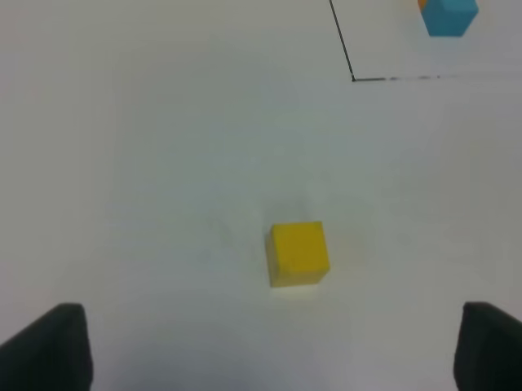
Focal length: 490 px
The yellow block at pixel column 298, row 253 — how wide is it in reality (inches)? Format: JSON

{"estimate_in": 1.9}

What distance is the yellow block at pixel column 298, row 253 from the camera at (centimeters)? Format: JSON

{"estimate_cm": 36.7}

